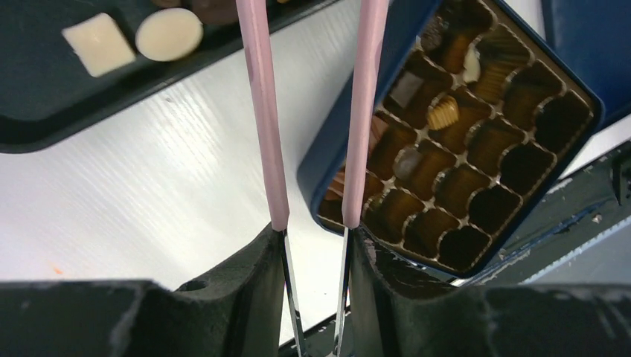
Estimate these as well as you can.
In camera coordinates, point (0, 177) has a depth of 214 mm.
The z-distance from the camera to point (321, 303) is 339 mm.
From where the picture was taken, point (163, 243) is about 264 mm away.
The estimated depth of point (72, 176) from the camera is 226 mm.
Point (173, 74) has a depth from the camera of 194 mm.
As far as I can tell, point (530, 103) is 255 mm from the camera.
The camera's distance to point (170, 83) comes out to 196 mm.
